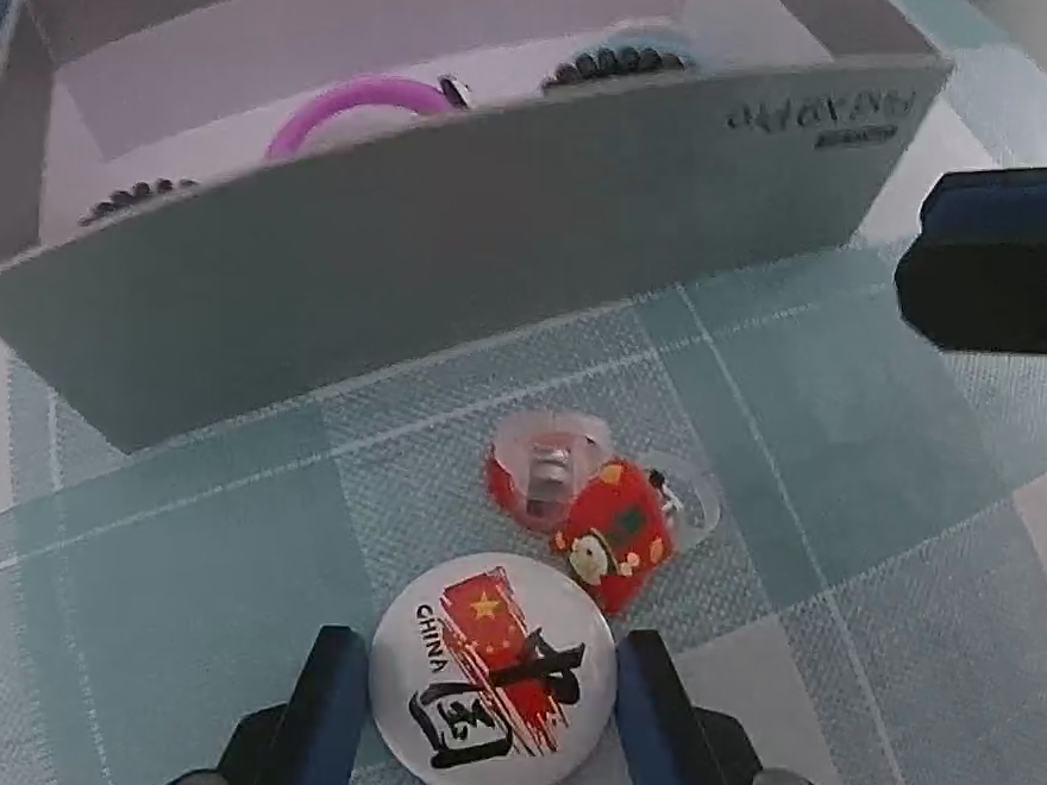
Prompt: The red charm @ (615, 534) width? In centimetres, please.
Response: It's about 1.8cm across.

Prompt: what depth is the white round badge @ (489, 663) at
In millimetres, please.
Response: It's about 117mm away.

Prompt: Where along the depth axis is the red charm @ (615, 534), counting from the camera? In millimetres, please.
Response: It's about 120mm away.

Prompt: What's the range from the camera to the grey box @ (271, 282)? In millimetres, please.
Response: The depth is 112mm.

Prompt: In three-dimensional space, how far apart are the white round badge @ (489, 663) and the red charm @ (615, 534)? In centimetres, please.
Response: ~3.0cm

